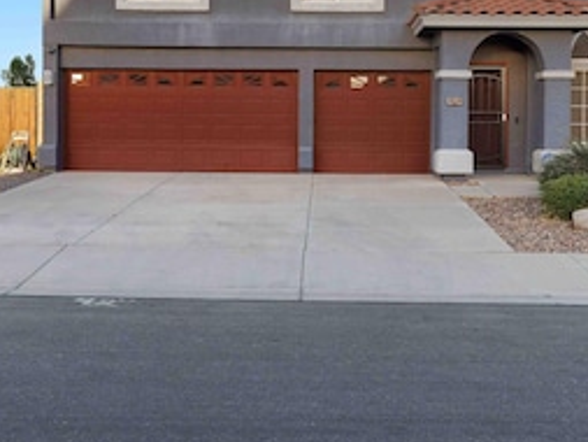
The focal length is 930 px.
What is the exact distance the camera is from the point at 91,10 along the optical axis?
65.0ft

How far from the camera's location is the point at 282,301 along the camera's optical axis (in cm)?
880

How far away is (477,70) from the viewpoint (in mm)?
20116

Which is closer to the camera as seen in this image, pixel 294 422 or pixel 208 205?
pixel 294 422

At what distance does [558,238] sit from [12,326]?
719 cm

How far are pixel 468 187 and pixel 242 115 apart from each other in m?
5.45

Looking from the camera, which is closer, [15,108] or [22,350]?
[22,350]

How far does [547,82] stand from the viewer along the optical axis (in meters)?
18.6

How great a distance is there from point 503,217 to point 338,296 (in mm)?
5439

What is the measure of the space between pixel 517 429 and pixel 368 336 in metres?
2.27

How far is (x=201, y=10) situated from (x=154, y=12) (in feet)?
3.31

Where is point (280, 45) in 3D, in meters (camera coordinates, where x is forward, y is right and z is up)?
(19.69, -0.29, 3.78)

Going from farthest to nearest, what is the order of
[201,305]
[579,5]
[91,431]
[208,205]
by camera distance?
[579,5] → [208,205] → [201,305] → [91,431]

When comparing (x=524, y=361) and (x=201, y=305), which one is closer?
(x=524, y=361)

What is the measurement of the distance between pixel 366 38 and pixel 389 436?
15345mm

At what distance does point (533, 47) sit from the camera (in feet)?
61.5

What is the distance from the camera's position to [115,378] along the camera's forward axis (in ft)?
20.2

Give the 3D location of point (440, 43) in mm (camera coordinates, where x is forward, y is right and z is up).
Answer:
(18724, 3014, 3657)

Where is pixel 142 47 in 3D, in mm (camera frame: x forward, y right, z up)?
(19810, -3252, 3746)

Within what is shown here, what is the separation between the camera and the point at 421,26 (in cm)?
1836

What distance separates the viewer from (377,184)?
17.8 m

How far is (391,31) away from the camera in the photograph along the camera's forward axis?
19552mm

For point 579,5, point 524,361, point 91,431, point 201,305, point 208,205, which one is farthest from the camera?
point 579,5
